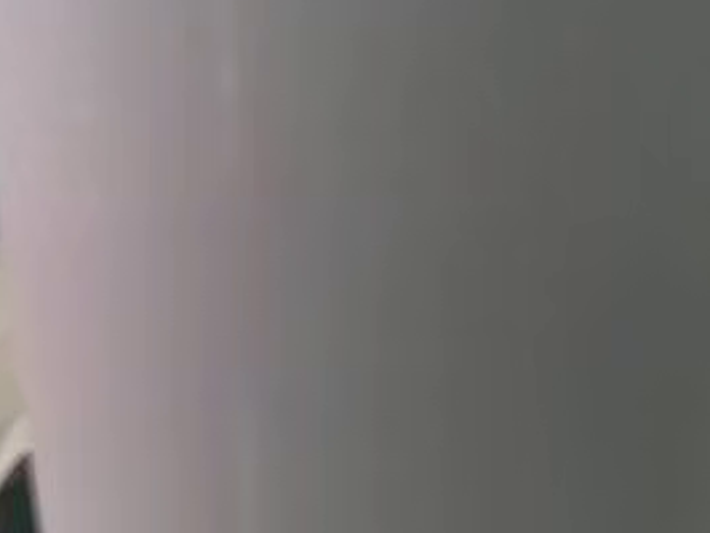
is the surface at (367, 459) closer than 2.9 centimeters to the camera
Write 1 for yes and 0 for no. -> 0
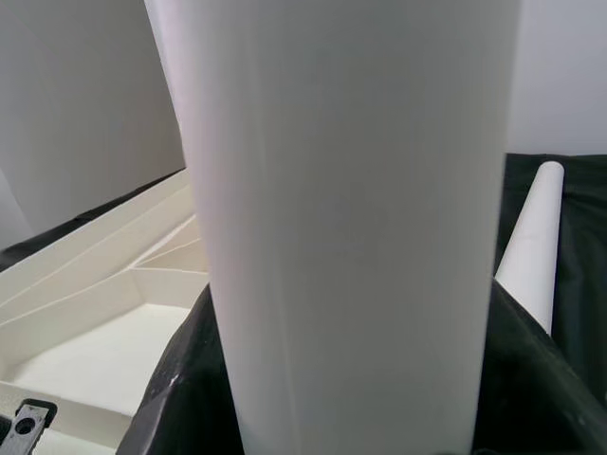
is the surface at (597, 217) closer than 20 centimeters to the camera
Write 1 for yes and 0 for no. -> 0
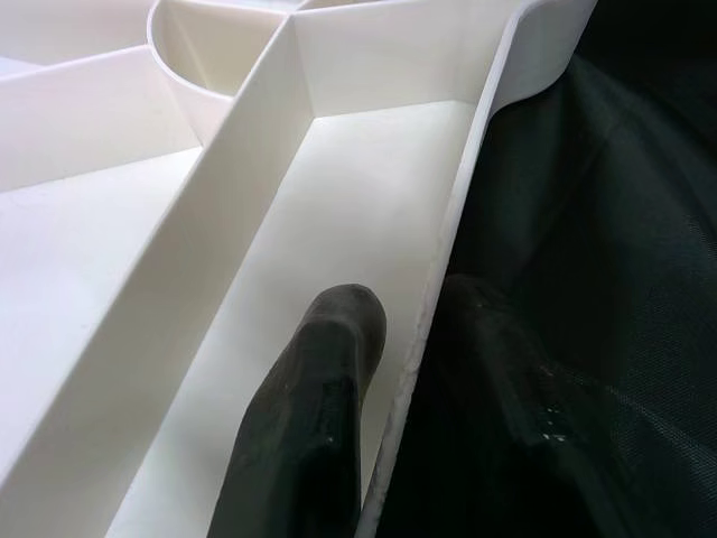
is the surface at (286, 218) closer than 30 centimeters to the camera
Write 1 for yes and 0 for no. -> 1
